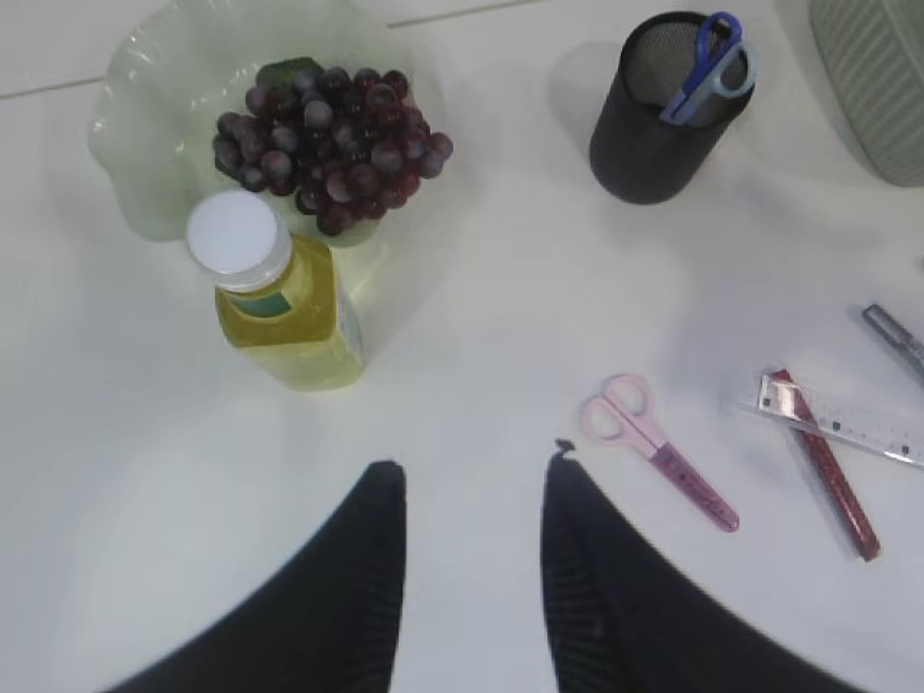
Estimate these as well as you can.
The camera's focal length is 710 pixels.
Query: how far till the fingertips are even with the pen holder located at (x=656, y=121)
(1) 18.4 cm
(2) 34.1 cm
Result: 2
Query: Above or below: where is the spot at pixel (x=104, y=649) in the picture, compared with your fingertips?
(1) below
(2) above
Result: 1
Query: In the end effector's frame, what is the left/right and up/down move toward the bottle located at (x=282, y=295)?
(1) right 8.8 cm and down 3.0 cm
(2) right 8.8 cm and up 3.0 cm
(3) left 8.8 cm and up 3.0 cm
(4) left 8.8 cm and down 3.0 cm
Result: 4
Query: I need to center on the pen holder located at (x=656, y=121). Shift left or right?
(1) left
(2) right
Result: 2
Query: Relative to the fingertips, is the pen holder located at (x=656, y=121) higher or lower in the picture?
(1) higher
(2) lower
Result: 1
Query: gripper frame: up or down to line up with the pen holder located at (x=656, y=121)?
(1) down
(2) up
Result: 2
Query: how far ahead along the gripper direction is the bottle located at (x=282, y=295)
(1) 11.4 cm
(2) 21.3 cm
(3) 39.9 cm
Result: 2
